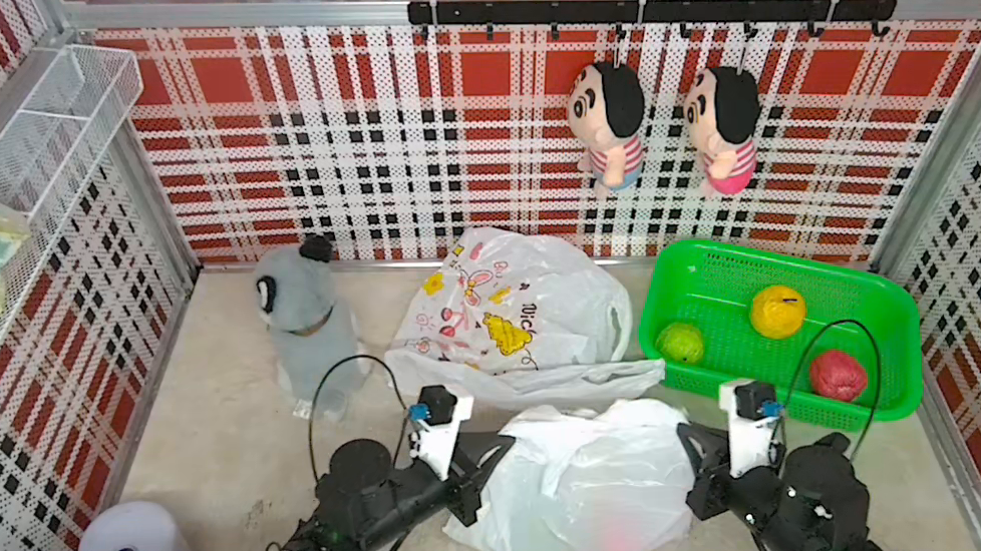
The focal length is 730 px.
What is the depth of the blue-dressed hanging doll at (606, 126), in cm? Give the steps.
Actual size ≈ 16.0 cm
Edges: (606, 63), (606, 189)
Size in pixels = 189 - 63 = 126 px
Depth = focal length · actual size / size in pixels = 730 · 16.0 / 126 = 92.7 cm
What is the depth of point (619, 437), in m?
0.818
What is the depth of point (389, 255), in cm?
129.0
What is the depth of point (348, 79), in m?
1.016
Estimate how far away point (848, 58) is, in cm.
98.7
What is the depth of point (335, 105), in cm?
104.9
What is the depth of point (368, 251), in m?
1.286
